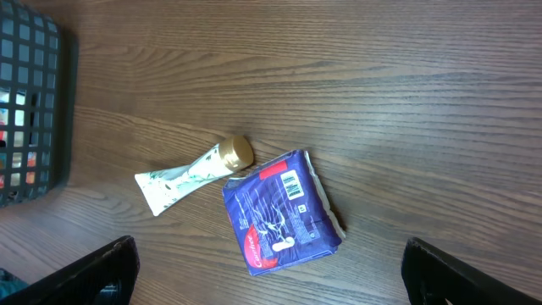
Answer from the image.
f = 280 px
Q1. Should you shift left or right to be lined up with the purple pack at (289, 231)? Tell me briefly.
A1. Should be right.

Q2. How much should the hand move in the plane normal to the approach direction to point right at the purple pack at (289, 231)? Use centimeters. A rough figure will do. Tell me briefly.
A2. Move 2 centimetres to the right and 15 centimetres down.

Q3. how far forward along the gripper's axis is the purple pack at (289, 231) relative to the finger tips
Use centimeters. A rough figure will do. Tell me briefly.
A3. It's 19 centimetres.

